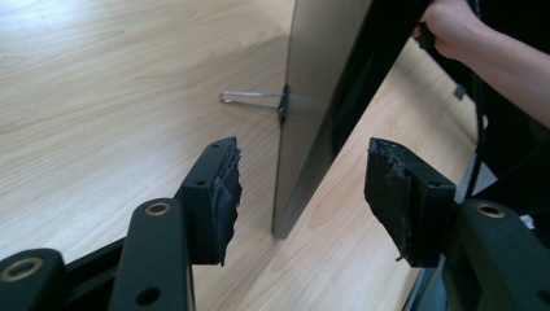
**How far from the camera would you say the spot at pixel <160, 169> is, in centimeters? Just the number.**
25

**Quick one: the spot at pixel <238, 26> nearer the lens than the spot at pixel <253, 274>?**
no

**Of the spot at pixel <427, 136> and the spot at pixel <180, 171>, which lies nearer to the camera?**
spot at pixel <180, 171>

